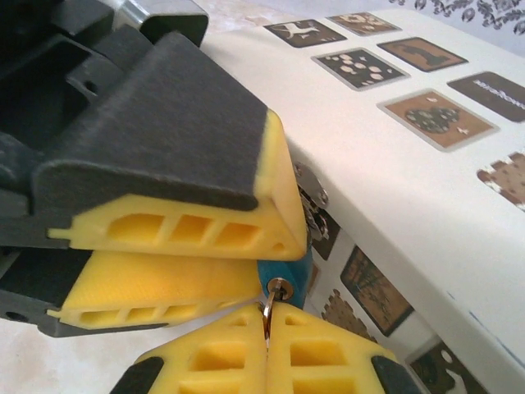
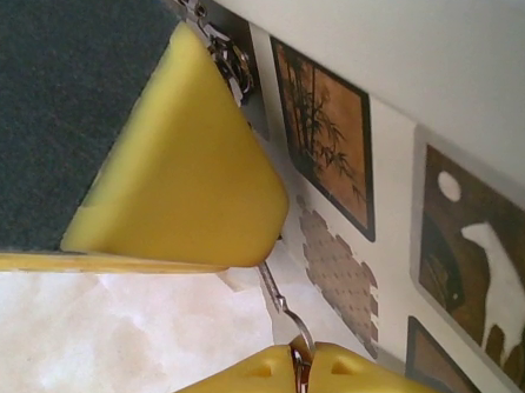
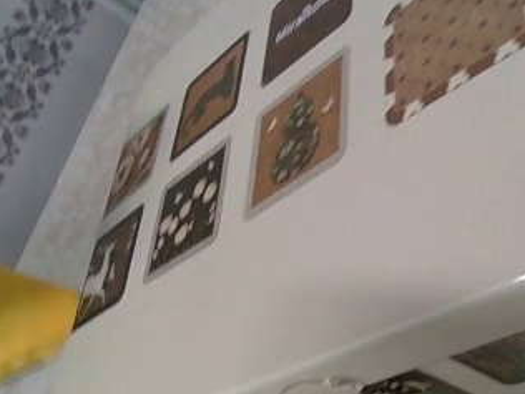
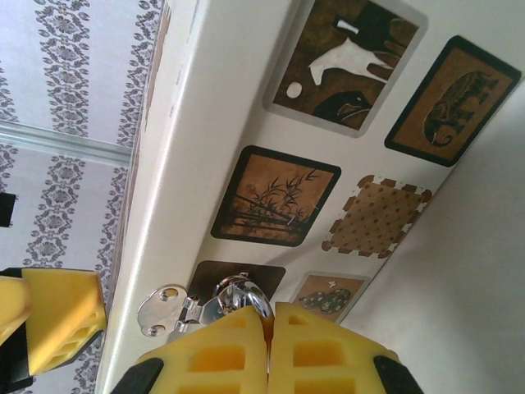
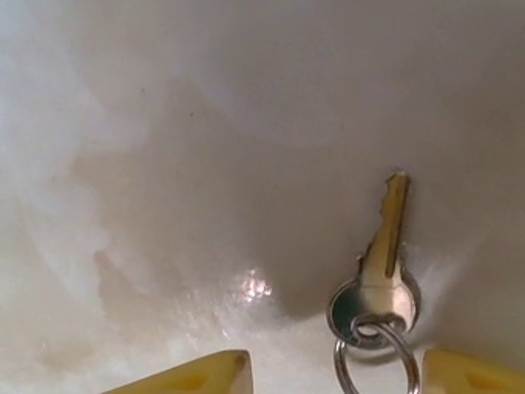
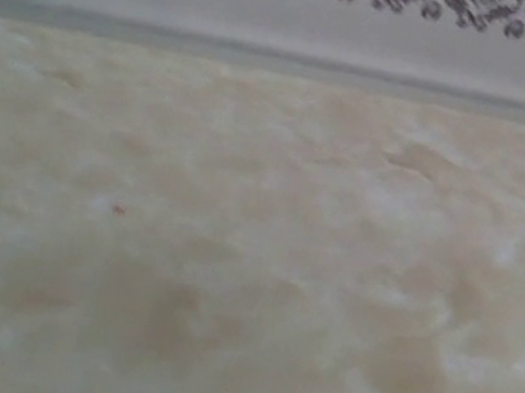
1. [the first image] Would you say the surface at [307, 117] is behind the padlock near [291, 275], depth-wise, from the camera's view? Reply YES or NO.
YES
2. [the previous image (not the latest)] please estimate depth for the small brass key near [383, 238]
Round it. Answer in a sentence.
The z-distance from the camera to the small brass key near [383, 238] is 0.09 m.
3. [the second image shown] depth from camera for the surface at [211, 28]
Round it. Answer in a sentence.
The distance from the camera to the surface at [211, 28] is 0.10 m.
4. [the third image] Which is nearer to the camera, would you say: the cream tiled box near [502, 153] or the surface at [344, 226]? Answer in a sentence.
Of the cream tiled box near [502, 153] and the surface at [344, 226], the camera is closer to the cream tiled box near [502, 153].
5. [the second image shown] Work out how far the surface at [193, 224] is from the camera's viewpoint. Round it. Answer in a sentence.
The surface at [193, 224] appears at a camera distance of 0.07 m.
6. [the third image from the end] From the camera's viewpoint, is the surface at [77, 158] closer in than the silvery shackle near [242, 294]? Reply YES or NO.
NO
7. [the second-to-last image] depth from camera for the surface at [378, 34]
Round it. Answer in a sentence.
In camera coordinates, the surface at [378, 34] has a depth of 0.07 m.
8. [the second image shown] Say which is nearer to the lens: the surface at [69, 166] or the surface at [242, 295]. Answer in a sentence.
Weighing the surface at [69, 166] against the surface at [242, 295] for camera distance, the nearer is the surface at [69, 166].
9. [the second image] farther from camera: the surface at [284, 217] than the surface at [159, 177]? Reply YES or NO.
YES
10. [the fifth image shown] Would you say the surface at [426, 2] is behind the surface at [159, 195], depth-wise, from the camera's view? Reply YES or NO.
NO
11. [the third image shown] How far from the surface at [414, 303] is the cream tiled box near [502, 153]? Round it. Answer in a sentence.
A string stretched from the cream tiled box near [502, 153] to the surface at [414, 303] would measure 0.03 m.
